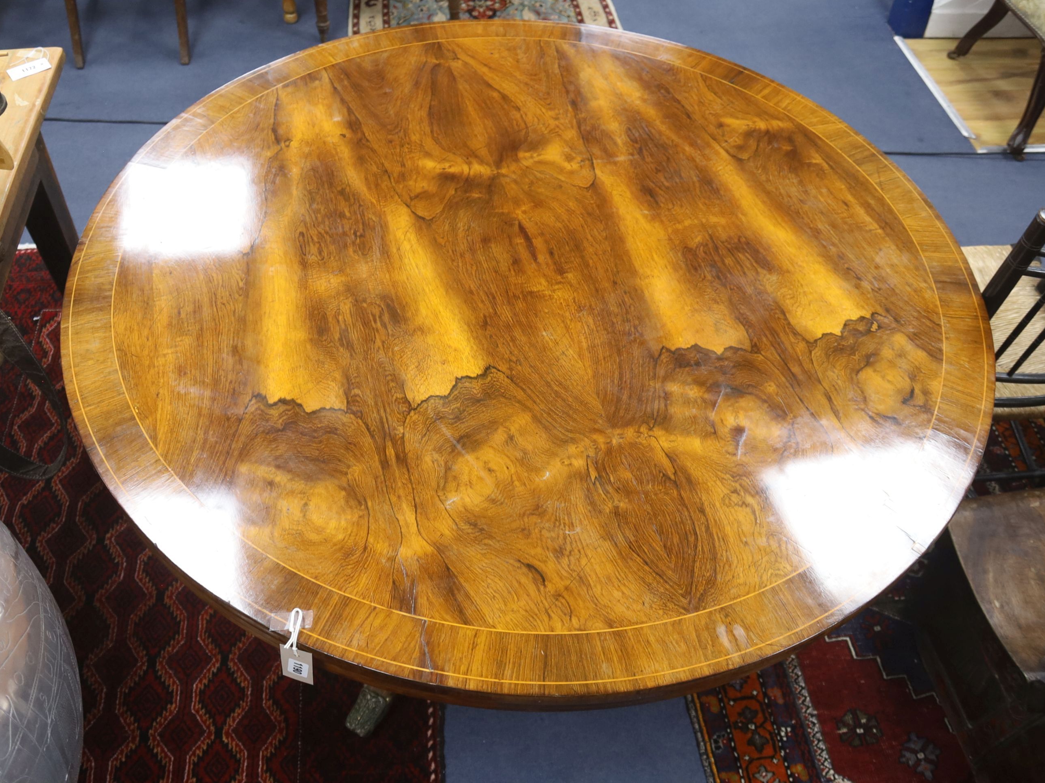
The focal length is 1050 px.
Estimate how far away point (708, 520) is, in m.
1.28
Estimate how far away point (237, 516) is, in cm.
127.5
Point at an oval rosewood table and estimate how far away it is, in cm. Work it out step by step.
Location: (524, 359)
Opposite edges: (69, 315), (985, 402)
Size in the image = √((985 - 69)² + (402 - 315)²) = 920 px
True size ≈ 126.0 cm
Depth = focal length · true size / size in the image = 1050 · 126.0 / 920 = 143.8 cm
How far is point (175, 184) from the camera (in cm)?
163.9
